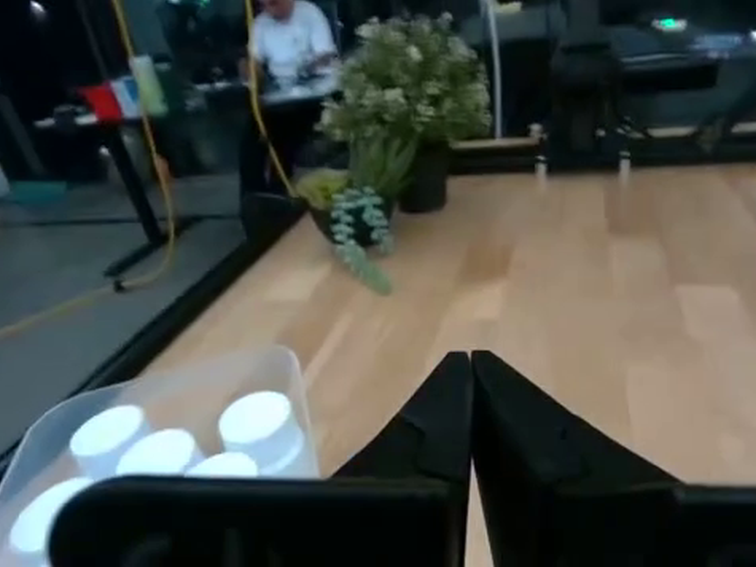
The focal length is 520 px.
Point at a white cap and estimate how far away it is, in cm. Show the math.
Location: (163, 454)
Endpoints: (126, 451), (199, 451)
Span in pixels = 199 − 126 = 73 px
True span ≈ 3.6 cm
Depth = focal length × true span ÷ span in pixels = 520 × 3.6 ÷ 73 = 25.6 cm
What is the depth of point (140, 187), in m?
2.924
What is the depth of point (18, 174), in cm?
401.9
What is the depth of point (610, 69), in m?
0.640
